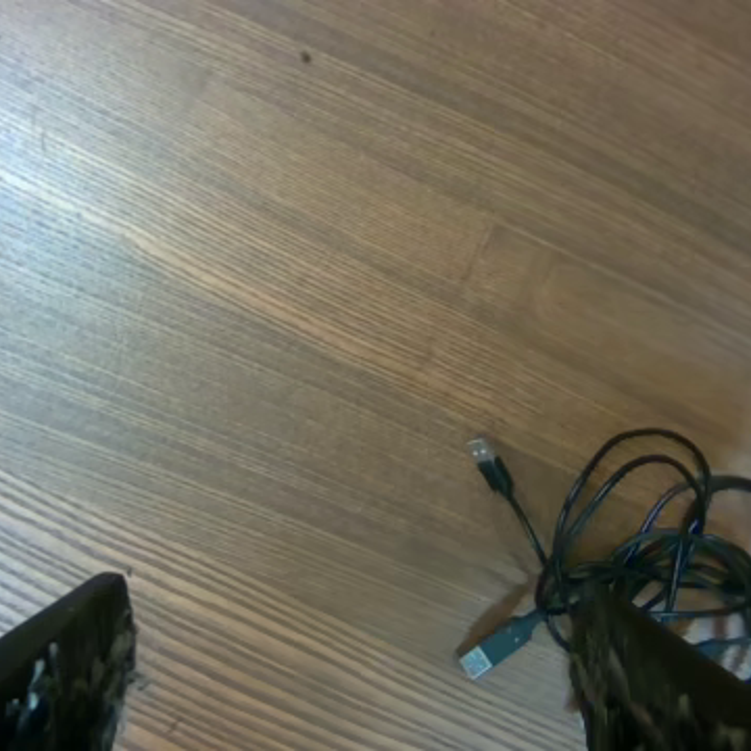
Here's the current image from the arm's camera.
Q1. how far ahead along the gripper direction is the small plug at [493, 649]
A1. Still 18.6cm.

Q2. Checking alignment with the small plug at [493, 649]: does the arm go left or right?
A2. The answer is right.

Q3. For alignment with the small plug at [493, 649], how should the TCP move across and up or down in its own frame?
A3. Go 7.0cm to the right and 21.4cm down.

